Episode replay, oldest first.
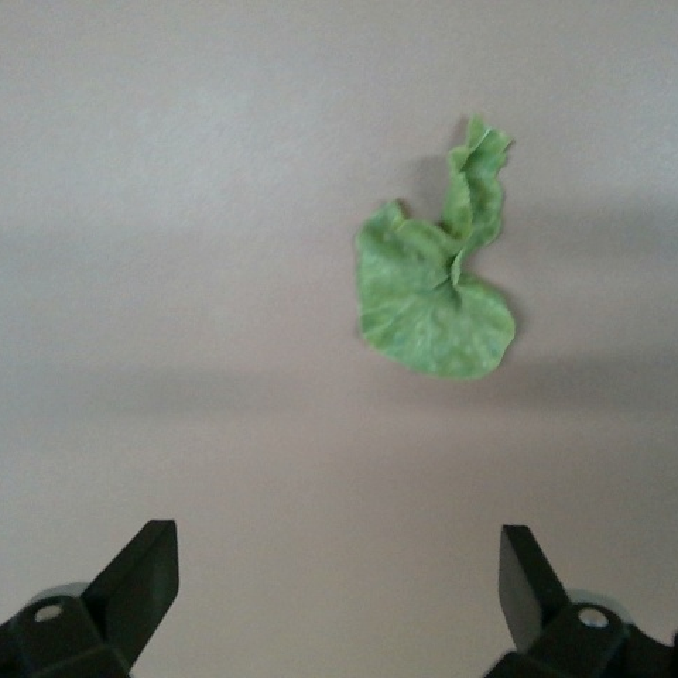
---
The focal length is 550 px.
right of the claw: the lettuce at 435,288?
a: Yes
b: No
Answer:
a
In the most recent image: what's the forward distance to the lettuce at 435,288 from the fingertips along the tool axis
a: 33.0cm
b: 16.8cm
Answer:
b
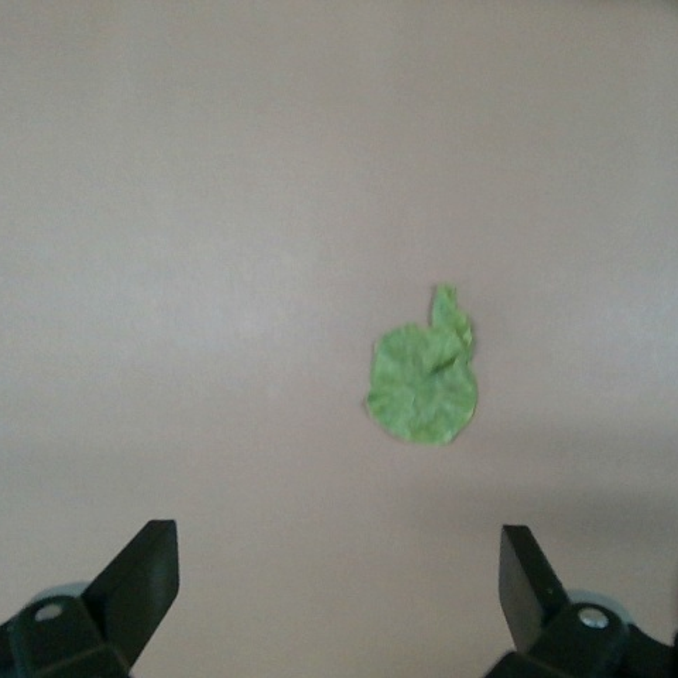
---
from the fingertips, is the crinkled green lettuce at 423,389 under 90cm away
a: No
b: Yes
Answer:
b
